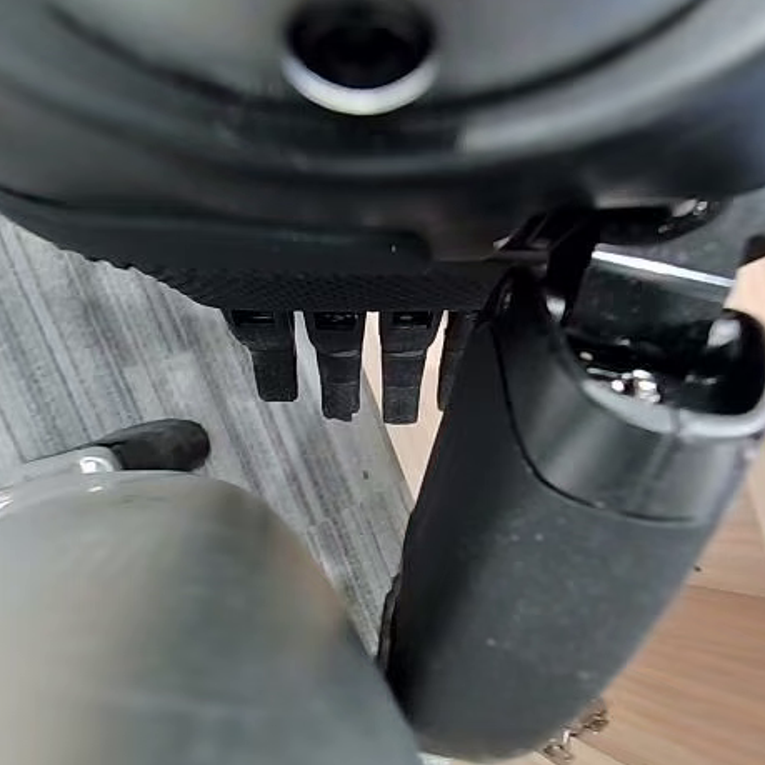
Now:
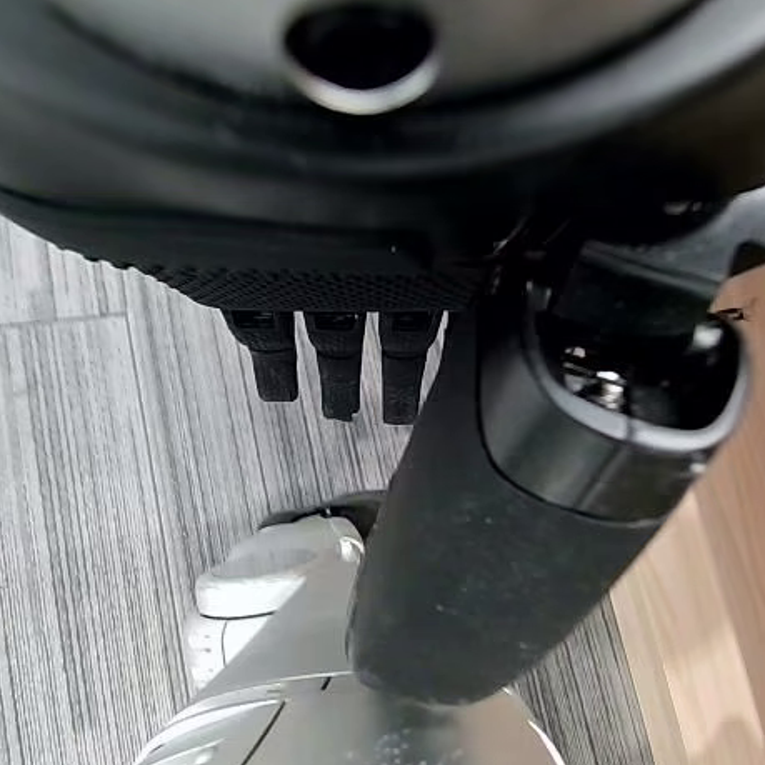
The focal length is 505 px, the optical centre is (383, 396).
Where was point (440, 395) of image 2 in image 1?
on the gripper
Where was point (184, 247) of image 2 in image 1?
on the gripper
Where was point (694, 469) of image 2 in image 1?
on the gripper
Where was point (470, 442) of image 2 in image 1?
on the gripper
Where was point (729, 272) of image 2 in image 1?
on the gripper
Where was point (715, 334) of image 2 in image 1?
on the gripper
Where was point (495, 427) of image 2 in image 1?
on the gripper
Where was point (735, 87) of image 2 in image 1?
on the gripper
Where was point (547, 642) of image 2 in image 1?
on the gripper
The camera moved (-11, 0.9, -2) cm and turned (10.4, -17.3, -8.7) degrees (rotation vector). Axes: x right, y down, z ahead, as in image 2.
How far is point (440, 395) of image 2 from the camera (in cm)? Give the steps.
Same point in image 1: it moves with the camera, so can't triangulate
Depth by eye ≈ 6.9 cm
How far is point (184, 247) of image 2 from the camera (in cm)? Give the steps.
Same point in image 1: it moves with the camera, so can't triangulate
Depth by eye ≈ 6.2 cm
